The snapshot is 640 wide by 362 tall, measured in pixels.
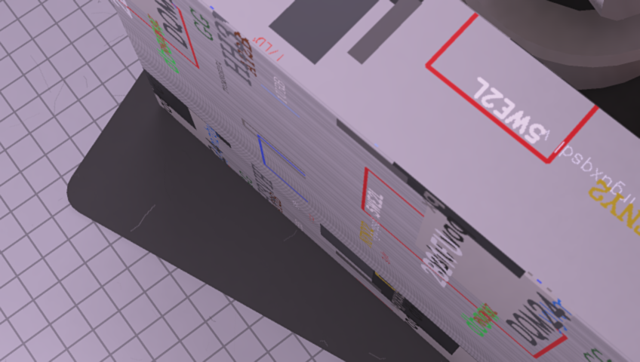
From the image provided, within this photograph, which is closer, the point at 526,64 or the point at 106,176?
the point at 526,64

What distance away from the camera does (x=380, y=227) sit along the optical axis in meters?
0.343

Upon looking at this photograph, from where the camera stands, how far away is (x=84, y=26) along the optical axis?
50.1 cm

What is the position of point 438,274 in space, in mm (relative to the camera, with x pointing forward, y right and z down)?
(333, 43, 34)

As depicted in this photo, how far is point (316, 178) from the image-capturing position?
35.6 centimetres

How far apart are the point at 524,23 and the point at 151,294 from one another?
0.227 m

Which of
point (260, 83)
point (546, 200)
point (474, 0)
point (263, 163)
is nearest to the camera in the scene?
point (546, 200)

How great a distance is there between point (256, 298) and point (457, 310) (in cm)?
13.0

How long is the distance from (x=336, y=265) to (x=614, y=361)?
0.208 meters

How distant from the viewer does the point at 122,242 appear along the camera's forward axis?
46.3 cm

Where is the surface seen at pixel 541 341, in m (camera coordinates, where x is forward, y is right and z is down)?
(0.302, 0.072, 0.052)

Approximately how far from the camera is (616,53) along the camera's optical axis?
1.482 feet

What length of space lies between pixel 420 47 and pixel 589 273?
8.4 centimetres

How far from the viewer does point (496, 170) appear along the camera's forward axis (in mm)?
272

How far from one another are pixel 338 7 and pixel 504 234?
0.287ft

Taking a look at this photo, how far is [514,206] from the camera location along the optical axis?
0.269m

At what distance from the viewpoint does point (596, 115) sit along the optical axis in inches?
10.92

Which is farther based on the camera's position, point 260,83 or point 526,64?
point 260,83

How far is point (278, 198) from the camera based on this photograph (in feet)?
1.456

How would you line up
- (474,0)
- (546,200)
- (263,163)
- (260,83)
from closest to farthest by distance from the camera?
(546,200), (260,83), (263,163), (474,0)

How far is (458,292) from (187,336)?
16.6 centimetres

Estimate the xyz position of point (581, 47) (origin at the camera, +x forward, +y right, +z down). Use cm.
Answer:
(45.3, 12.8, -6.5)
